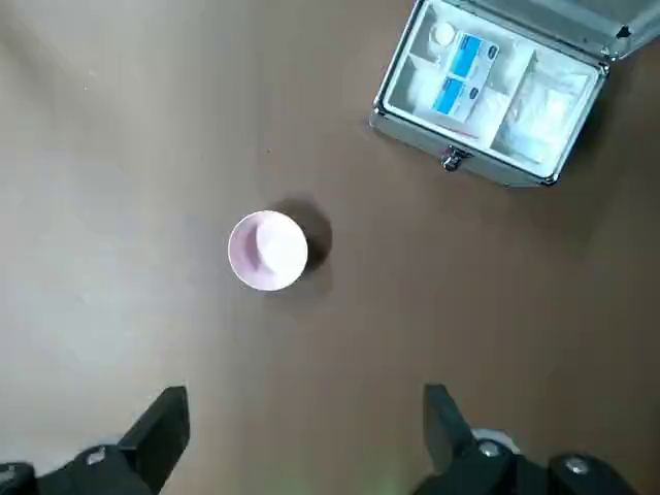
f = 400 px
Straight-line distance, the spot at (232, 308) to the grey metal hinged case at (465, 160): 17 in.
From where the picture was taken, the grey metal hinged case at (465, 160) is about 22 in away.
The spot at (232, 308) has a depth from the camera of 26 in.
